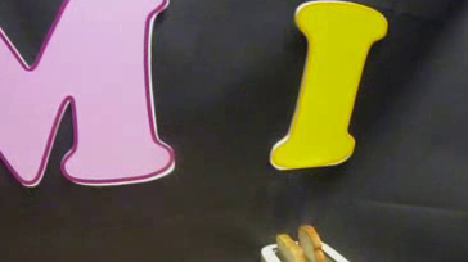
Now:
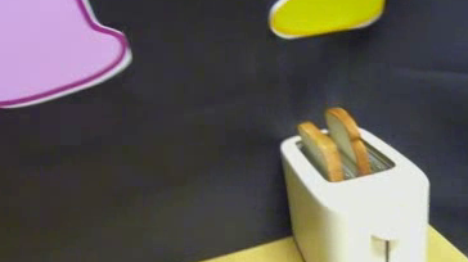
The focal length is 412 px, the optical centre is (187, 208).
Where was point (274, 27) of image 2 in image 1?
[272, 161]
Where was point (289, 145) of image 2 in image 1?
[268, 250]
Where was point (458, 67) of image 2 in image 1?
[406, 199]
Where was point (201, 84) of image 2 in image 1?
[216, 193]
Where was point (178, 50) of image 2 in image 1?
[205, 166]
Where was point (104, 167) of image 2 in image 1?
[131, 242]
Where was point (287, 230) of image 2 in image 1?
out of view
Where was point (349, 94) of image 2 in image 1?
[317, 216]
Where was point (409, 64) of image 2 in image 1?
[368, 195]
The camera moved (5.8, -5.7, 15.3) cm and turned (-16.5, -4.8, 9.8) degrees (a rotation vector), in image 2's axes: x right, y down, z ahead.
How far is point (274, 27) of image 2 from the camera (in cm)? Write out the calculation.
Match in image 1: (272, 161)
Lens distortion: too large to triangulate
Depth by eye ≈ 39.5 cm
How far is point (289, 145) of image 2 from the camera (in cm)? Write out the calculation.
Match in image 1: (268, 250)
Lens distortion: too large to triangulate
Depth by eye ≈ 49.8 cm
